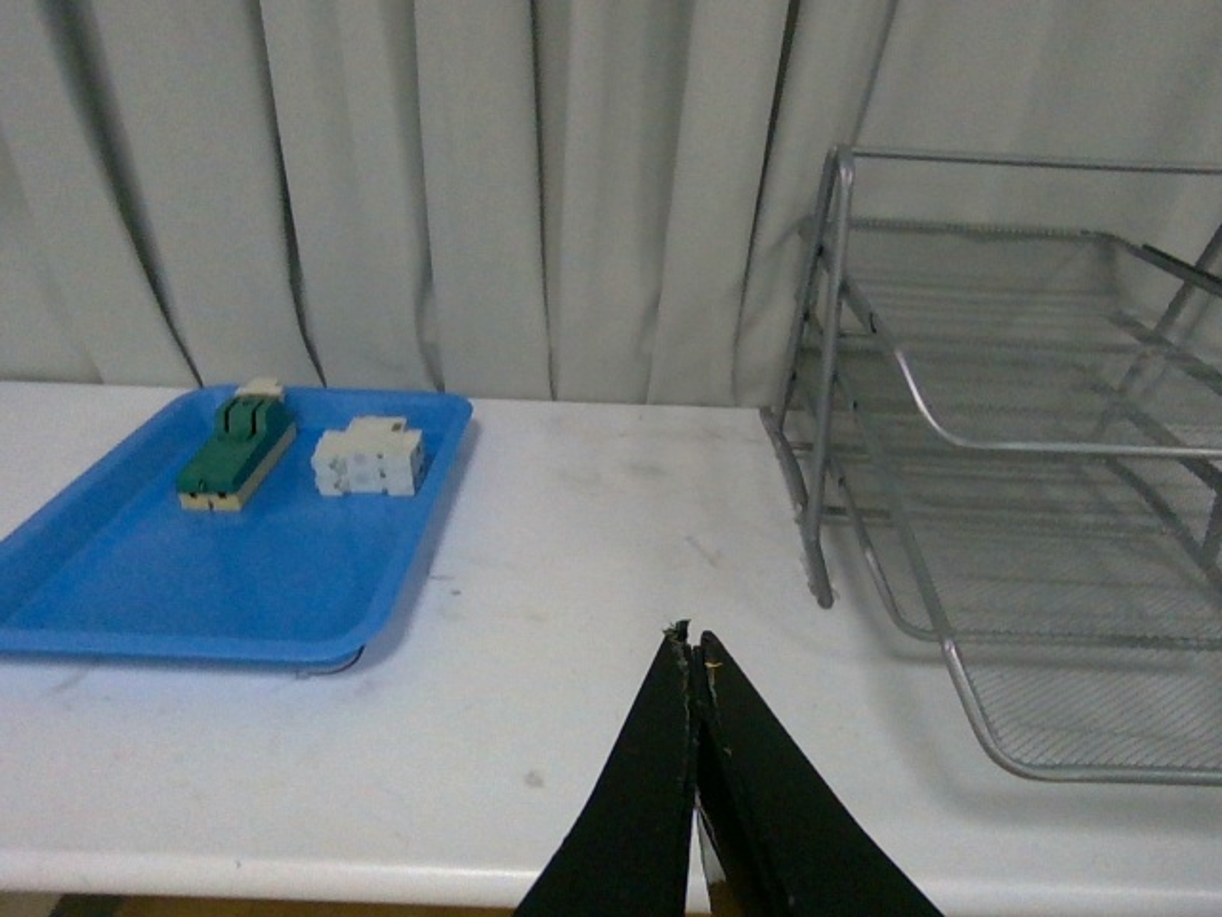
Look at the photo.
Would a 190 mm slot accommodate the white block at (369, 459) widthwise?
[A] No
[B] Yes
B
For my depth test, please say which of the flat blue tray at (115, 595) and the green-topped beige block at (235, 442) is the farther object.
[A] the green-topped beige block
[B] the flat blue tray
A
